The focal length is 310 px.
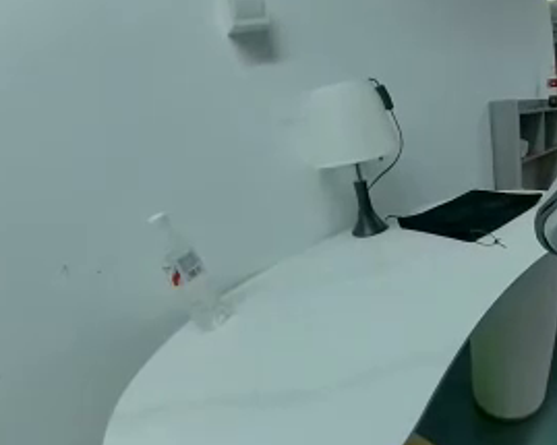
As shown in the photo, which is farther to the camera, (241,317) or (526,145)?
(526,145)

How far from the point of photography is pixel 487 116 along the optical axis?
117.1 centimetres

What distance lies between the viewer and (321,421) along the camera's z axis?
0.299 meters

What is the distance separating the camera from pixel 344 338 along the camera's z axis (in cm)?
42.8

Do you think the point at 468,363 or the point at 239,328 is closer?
the point at 239,328

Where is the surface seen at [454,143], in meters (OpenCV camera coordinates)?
(0.627, -0.334, 1.085)

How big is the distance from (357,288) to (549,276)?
53.4 cm

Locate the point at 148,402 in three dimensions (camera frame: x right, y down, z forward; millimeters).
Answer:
(-234, 272, 478)

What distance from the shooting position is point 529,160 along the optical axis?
119.6 cm

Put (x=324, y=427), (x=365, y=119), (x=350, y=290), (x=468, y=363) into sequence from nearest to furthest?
(x=324, y=427)
(x=350, y=290)
(x=365, y=119)
(x=468, y=363)

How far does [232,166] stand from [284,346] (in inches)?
17.65

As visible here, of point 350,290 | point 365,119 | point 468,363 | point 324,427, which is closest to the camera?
point 324,427

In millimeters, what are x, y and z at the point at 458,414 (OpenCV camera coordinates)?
(623, 691, 850)

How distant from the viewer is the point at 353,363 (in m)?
0.370

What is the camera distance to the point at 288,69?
0.808m

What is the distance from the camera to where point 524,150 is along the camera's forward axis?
3.879 feet

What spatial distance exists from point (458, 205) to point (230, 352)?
0.692m

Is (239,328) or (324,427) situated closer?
(324,427)

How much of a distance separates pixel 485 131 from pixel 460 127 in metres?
0.191

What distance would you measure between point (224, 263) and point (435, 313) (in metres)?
0.512

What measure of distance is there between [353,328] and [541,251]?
0.387m

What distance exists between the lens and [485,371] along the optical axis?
75.8 cm

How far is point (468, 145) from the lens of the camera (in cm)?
112.5
